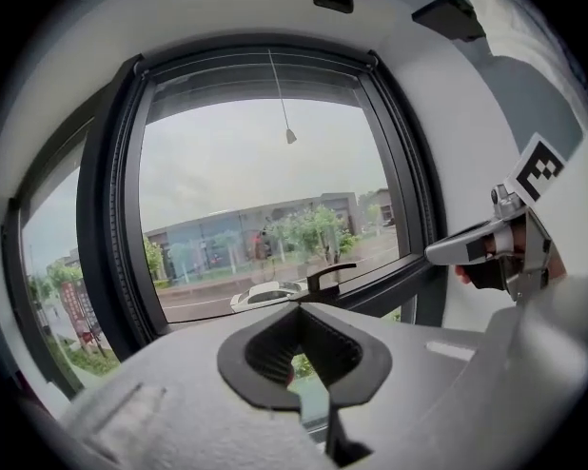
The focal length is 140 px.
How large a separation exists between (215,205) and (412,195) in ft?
1.752

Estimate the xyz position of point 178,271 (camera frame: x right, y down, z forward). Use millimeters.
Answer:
(-247, 79, 258)

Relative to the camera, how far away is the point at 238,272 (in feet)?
0.946

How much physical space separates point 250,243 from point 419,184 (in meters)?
0.496

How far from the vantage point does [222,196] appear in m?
0.273

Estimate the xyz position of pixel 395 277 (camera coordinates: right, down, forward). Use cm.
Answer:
(26.1, 11.1, 32.0)

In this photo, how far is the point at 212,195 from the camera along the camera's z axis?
268mm

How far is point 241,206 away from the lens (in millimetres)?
283

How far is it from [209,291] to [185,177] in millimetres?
248

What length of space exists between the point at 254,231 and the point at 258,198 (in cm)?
7.0

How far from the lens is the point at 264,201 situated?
0.960 feet

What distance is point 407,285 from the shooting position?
316mm

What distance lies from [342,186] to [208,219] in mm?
308

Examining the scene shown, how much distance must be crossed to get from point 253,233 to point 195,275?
156mm

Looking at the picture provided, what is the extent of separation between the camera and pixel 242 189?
28.0cm

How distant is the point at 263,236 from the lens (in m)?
0.296

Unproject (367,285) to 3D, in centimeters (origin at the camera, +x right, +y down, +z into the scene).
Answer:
(17.1, 11.9, 30.4)

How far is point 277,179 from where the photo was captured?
29.4 cm
